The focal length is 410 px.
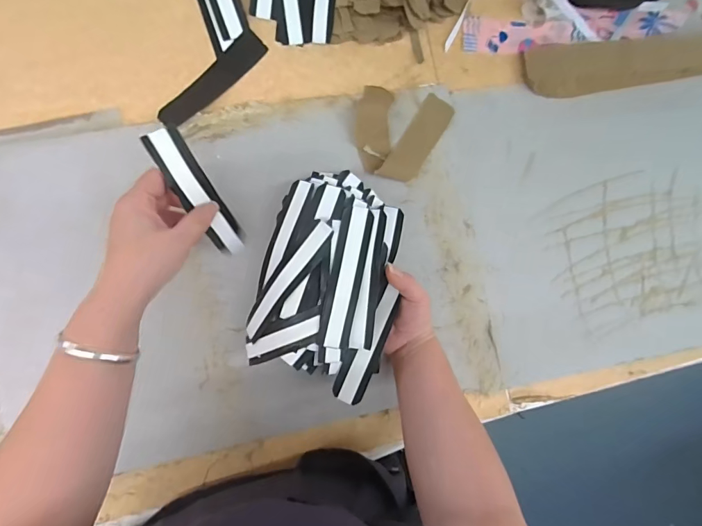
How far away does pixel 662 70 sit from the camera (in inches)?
19.37

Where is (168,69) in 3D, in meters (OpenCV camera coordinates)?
(-0.198, -0.210, 0.446)

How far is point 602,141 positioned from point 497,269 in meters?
0.207

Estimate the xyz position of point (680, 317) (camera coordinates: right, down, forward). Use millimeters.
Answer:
(422, 70, 520)

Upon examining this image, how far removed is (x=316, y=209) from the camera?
16.17 inches

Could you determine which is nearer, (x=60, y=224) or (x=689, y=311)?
(x=60, y=224)

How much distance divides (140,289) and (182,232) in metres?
0.056

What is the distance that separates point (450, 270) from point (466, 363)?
11.3cm

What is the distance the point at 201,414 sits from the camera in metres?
0.459

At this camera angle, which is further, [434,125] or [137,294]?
[434,125]

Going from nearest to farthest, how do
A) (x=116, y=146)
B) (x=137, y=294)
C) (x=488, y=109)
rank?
(x=137, y=294)
(x=116, y=146)
(x=488, y=109)

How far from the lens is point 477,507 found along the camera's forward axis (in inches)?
12.24

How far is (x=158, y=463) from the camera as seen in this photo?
0.454 m

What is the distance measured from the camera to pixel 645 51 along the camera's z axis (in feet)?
1.569

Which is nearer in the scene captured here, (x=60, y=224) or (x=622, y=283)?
(x=60, y=224)

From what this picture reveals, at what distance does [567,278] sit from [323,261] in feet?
1.035

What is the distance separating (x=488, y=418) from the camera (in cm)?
49.3

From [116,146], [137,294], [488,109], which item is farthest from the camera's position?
[488,109]

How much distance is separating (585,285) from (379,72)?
1.184 feet

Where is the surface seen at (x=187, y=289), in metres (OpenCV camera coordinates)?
(-0.180, 0.029, 0.454)

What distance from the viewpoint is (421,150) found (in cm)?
47.8

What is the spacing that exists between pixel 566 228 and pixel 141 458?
56.3 centimetres

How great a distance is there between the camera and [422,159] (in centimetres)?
48.0
